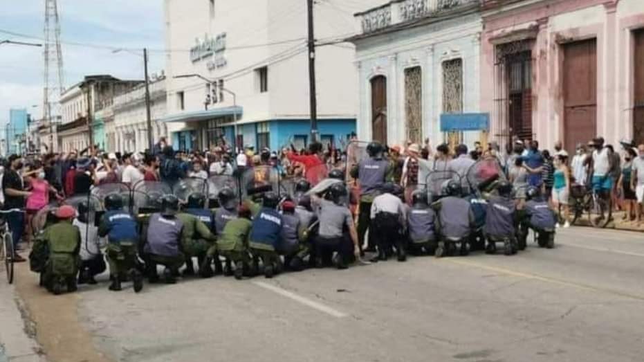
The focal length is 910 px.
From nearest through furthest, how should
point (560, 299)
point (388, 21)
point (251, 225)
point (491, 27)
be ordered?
point (560, 299) < point (251, 225) < point (491, 27) < point (388, 21)

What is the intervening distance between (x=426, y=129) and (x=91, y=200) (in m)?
20.4

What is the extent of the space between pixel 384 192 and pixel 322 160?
19.2 ft

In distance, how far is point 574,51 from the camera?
2572 cm

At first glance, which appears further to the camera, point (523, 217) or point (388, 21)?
point (388, 21)

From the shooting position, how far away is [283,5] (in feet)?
161

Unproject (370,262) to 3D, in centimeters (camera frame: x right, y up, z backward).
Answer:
(77, -129, -1444)

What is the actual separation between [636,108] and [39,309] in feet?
55.9

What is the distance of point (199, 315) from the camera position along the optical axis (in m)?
10.4

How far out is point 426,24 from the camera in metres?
32.0

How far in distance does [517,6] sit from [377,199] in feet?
49.2

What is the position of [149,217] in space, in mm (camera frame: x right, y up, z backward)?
(-2488, -530, -13148)

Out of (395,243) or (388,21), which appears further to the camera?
(388,21)

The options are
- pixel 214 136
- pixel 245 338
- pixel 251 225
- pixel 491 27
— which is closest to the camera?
pixel 245 338

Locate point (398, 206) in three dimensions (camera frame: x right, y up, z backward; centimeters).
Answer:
(122, -41, -1446)

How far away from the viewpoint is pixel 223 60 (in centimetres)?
5556

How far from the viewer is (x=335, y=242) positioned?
13.7 metres

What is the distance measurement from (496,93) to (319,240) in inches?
649

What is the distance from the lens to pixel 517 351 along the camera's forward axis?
26.7 ft

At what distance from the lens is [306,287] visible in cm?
1221

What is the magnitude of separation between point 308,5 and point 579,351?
27364 mm

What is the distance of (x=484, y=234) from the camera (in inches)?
591

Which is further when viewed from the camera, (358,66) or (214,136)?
(214,136)
